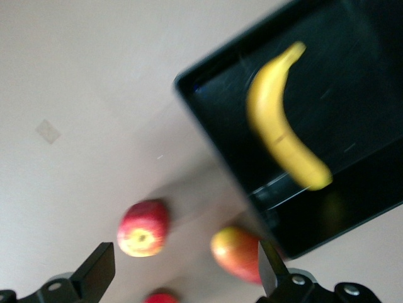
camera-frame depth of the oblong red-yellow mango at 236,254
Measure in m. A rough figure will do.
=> 0.34 m
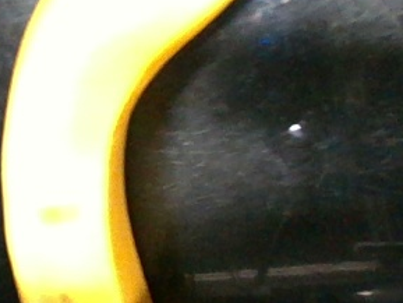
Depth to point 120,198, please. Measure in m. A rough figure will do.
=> 0.17 m
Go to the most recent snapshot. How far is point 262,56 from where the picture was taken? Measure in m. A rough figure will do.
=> 0.17 m
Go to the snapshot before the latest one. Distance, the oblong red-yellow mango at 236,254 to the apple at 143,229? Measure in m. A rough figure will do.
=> 0.13 m
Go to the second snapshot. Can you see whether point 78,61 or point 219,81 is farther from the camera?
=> point 219,81
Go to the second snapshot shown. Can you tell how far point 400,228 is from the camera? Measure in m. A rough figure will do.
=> 0.18 m
